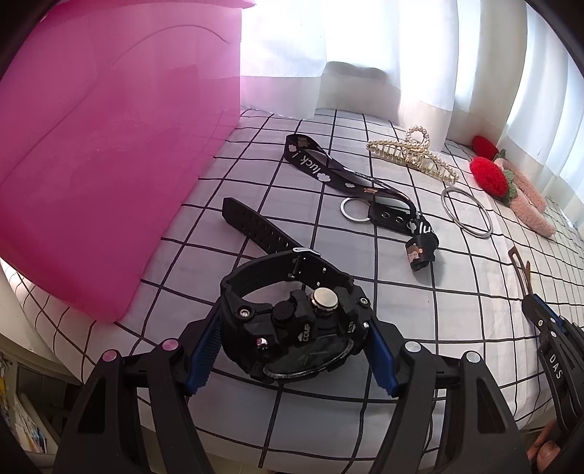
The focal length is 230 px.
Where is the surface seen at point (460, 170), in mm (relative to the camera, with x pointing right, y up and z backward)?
(235, 104, -235)

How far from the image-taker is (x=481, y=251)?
155mm

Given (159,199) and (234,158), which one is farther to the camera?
(234,158)

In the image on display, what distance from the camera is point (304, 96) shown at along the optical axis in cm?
26.8

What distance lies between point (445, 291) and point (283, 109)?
0.306 m

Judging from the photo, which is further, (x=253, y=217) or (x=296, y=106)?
(x=296, y=106)

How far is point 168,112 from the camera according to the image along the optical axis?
12.1 centimetres

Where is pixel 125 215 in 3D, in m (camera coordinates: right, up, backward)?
(-0.104, 0.018, -0.110)

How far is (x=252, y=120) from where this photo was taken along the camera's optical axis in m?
0.287

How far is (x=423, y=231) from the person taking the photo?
0.476 feet

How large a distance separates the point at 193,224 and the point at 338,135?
0.210 meters

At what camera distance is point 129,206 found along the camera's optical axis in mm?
112

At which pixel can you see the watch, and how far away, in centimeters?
(296, 328), 6.7 centimeters

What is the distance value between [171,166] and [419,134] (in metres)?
0.317

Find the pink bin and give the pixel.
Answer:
[110, 146]

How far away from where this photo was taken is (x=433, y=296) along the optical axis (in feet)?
0.434

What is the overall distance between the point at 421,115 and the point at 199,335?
341 millimetres

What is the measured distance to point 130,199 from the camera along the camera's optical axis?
112 mm

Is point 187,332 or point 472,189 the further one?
point 472,189
